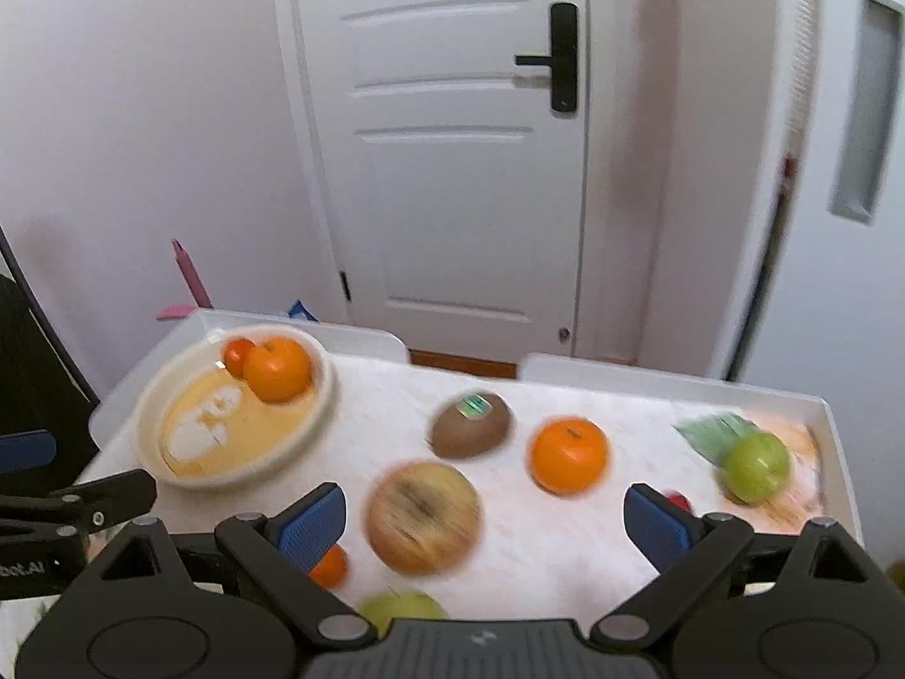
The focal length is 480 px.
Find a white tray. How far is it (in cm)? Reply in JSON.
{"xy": [834, 460], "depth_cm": 29.1}
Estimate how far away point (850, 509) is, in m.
0.25
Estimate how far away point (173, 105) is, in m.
0.74
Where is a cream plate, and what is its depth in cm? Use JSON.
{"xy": [156, 457], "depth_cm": 34.1}
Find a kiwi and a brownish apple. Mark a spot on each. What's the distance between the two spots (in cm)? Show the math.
Kiwi: at (471, 425), depth ≈ 34.2 cm
Brownish apple: at (423, 518), depth ≈ 25.9 cm
Difference across the image ≈ 5.2 cm
Depth difference = 34.2 − 25.9 = 8.3 cm
Straight-line distance = √(difference across the image² + depth difference²) = √(5.2² + 8.3²) = 9.8 cm
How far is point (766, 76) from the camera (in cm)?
26.0
